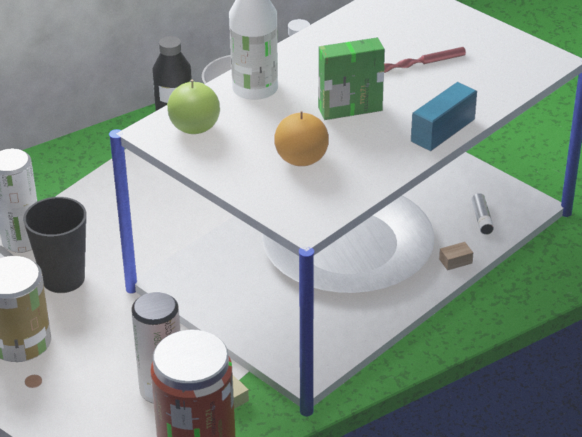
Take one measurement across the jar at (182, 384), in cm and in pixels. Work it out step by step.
Real size ≈ 8.5 cm
Edges: (152, 386), (232, 382)
Size in the image = √((232 - 152)² + (386 - 382)²) = 80 px
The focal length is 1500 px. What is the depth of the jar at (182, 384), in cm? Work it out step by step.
Depth = focal length × real size / size in the image = 1500 × 8.5 / 80 = 159.4 cm
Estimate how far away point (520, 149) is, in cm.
211.7
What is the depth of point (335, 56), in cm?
170.5
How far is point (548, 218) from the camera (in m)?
1.976
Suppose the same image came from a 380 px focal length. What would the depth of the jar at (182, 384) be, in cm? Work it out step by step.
Depth = focal length × real size / size in the image = 380 × 8.5 / 80 = 40.4 cm
